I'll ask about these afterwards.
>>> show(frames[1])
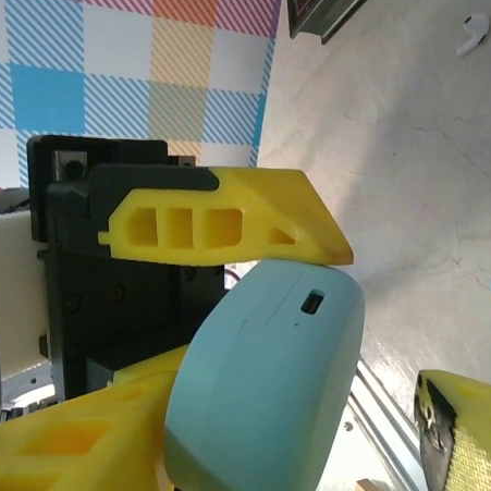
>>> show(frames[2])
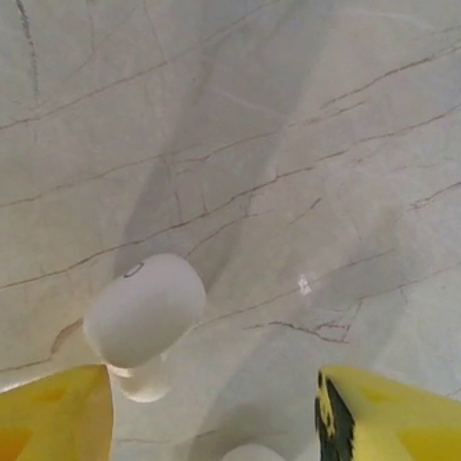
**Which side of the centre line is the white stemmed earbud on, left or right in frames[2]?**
left

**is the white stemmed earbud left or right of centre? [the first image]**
right

